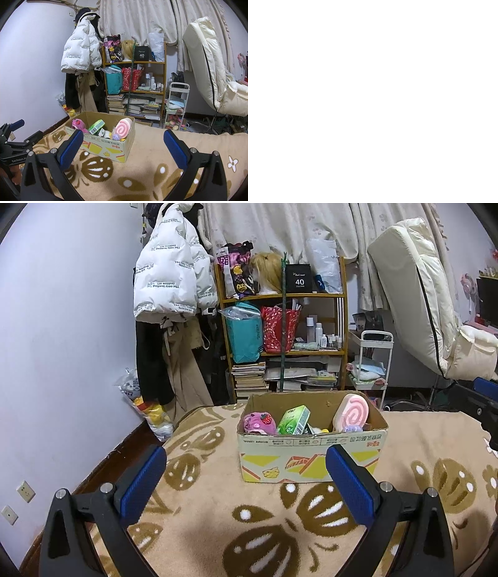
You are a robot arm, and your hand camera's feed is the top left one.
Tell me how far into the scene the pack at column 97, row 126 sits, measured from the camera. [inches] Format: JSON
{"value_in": 14.5}
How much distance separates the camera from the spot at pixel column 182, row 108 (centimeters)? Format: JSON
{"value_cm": 80.2}
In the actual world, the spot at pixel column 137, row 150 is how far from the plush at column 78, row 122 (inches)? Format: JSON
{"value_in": 10.0}
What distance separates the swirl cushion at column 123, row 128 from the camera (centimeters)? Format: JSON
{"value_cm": 33.0}
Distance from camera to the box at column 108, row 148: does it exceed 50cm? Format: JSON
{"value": false}
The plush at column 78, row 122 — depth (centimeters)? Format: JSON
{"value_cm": 33.3}
